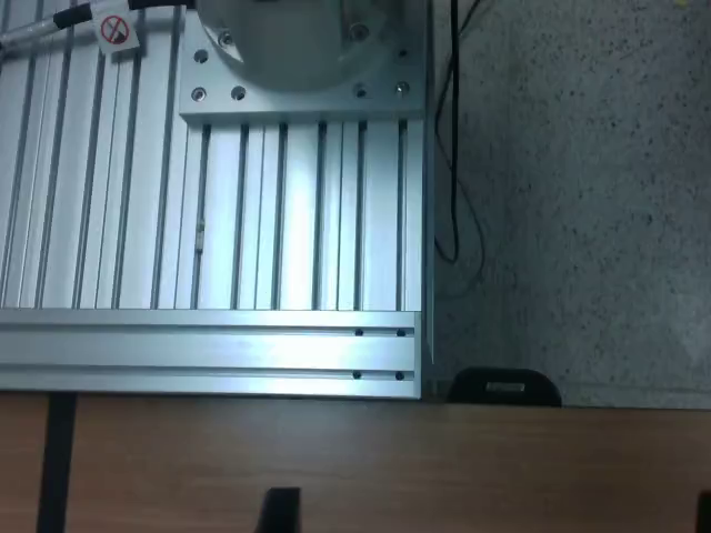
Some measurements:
Which is further off, the surface at (196, 77) or the surface at (487, 182)?
surface at (487, 182)

In this picture, how far from the camera is the surface at (678, 271)? Give it in mm. Leave out the unit.
1196

From where this photo was taken, how far away is the surface at (168, 225)? Give it in mm. Leave out the unit.
507

What is the distance between the camera and the surface at (567, 302)? Give it in mm. Leave out the unit.
1208

